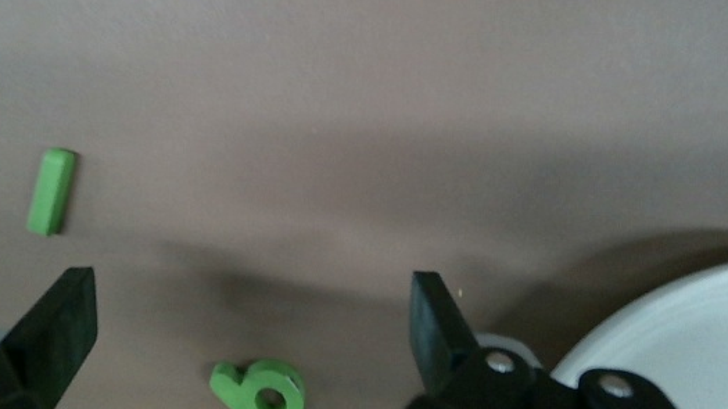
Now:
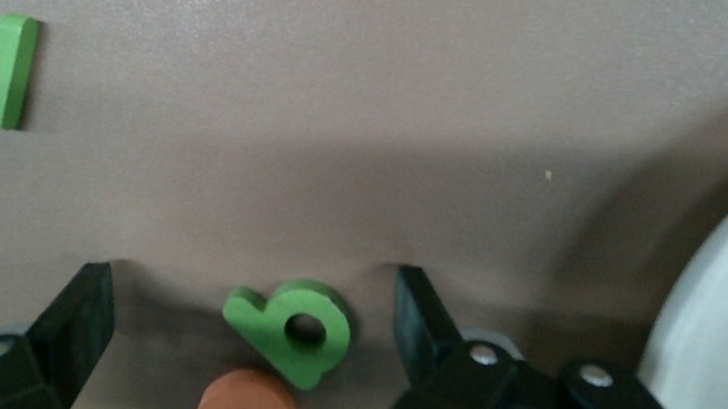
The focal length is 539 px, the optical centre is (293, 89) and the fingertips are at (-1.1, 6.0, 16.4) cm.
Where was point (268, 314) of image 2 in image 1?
[244, 387]
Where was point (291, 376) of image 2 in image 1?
out of view
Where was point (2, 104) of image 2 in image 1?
[46, 220]
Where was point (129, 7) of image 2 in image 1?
[148, 136]
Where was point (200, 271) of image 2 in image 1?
[193, 348]
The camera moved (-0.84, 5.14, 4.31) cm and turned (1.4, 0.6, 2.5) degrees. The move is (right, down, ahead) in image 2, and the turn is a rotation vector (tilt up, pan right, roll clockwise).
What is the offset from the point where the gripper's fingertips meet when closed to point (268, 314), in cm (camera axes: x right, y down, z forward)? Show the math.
Same point in image 1: (244, 387)
Lens distortion: small
With the camera's turn undone = (244, 387) rotated by (-1.4, -0.6, -2.5) degrees = (251, 407)
Shift in y = 407 - 314 = 93 px
Pixels from centre = 407 - 89 = 318 px
Depth = (focal length * move down - pixels from centre * move ahead) / shift = (539 * 5.14 - 318 * 4.31) / 93 = (2770.46 - 1370.58) / 93 = 1399.88 / 93 = 15.1 cm
Right of the camera = (x - centre x) * depth / focal length = (268 - 293) * 15.1 / 539 = -0.7 cm
Down from the camera = (y - centre y) * depth / focal length = (314 - 89) * 15.1 / 539 = 6.3 cm
From the fingertips = (right, down, depth) - fingertips = (-0.7, 6.3, 15.1) - (-1.1, 6.0, 16.4) = (0.4, 0.3, -1.3) cm
Would the fingertips close on that exact spot? yes
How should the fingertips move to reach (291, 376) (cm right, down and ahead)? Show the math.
Same point in image 1: out of view, so can't triangulate
Depth by eye ~ 14.4 cm
Right of the camera = (x - centre x) * depth / focal length = (291 - 293) * 14.4 / 539 = -0.1 cm
Down from the camera = (y - centre y) * depth / focal length = (376 - 89) * 14.4 / 539 = 7.7 cm
From the fingertips = (right, down, depth) - fingertips = (-0.1, 7.7, 14.4) - (-1.1, 6.0, 16.4) = (1.0, 1.7, -2.0) cm
Would the fingertips close on that exact spot? maybe
